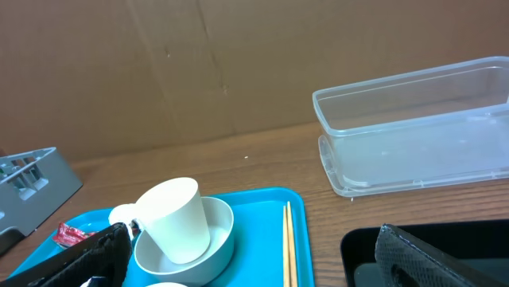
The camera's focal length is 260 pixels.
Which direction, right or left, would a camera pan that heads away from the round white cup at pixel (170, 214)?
Right.
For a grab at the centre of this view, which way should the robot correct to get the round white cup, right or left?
Left.
